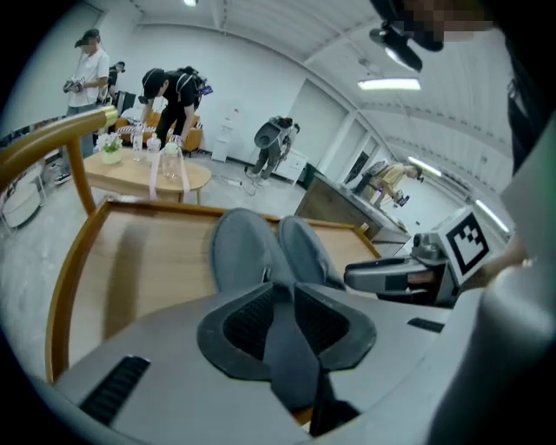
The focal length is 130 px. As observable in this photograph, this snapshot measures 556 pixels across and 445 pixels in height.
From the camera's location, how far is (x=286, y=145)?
6.974 ft

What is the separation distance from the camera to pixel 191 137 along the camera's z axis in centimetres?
183.7

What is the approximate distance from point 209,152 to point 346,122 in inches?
137.90

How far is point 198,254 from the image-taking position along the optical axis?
0.152m

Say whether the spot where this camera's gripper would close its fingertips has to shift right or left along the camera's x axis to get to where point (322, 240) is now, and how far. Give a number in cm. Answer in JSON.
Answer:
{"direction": "right", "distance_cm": 9.3}

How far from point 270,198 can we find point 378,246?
1671 millimetres

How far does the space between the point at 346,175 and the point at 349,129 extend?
142.5 centimetres

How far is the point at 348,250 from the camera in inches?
12.72

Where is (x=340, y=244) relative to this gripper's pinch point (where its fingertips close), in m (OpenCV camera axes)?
(0.151, 0.010, 0.218)

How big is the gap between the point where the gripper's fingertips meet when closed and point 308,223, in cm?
22.0

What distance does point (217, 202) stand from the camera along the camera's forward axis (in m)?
1.339

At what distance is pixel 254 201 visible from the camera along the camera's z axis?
1.712 m

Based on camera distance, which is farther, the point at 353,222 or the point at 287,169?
the point at 287,169

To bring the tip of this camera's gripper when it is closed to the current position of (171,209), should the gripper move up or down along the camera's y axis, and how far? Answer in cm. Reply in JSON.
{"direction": "up", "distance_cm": 7.2}

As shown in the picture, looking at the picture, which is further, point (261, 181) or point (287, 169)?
point (287, 169)

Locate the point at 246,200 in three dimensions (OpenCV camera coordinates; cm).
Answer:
(-44.5, -26.5, 163.8)

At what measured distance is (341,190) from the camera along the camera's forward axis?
576 mm

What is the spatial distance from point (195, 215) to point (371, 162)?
17.148 feet

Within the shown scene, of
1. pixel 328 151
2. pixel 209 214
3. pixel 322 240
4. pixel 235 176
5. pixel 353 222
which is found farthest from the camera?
pixel 328 151

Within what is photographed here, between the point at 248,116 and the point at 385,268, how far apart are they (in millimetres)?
3163

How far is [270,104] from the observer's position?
220.5cm

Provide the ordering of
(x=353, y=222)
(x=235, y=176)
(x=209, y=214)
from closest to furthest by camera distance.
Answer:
(x=209, y=214) → (x=353, y=222) → (x=235, y=176)

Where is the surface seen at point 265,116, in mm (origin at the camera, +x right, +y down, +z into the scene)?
(-332, -2205, 2345)

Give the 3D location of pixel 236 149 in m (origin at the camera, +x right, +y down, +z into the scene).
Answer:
(-0.974, -1.582, 2.597)

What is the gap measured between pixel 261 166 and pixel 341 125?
2.620 meters

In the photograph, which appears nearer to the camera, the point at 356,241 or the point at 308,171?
the point at 356,241

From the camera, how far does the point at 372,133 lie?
315.3cm
